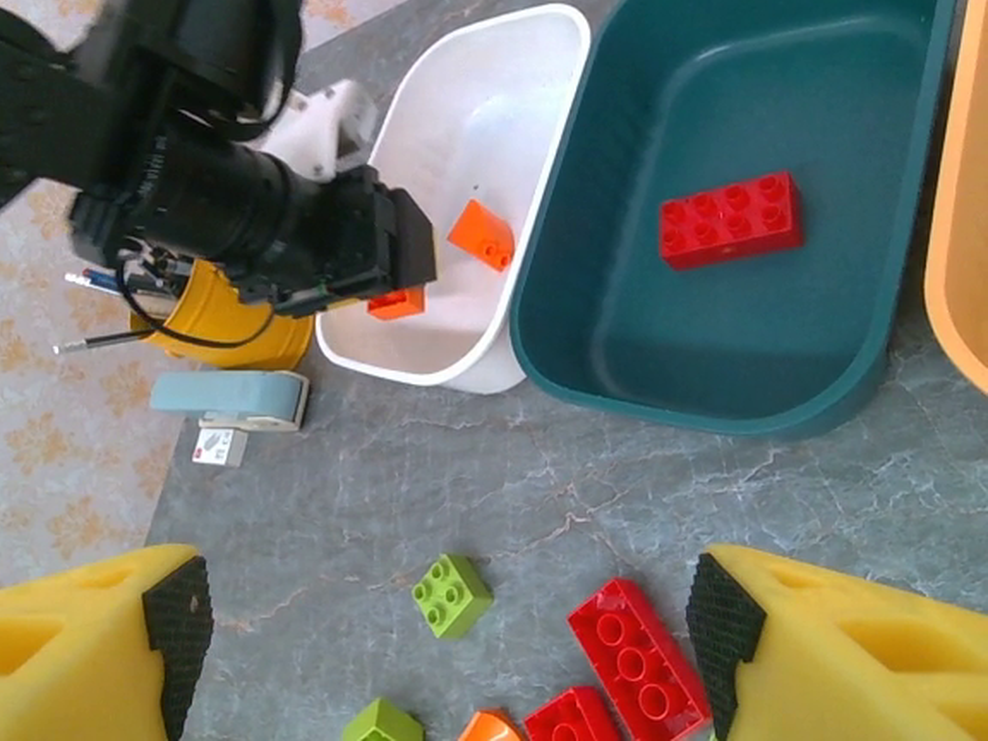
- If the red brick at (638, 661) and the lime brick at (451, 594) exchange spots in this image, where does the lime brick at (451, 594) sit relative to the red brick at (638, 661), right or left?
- Right
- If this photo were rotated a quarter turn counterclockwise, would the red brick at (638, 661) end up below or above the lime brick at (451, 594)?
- Above
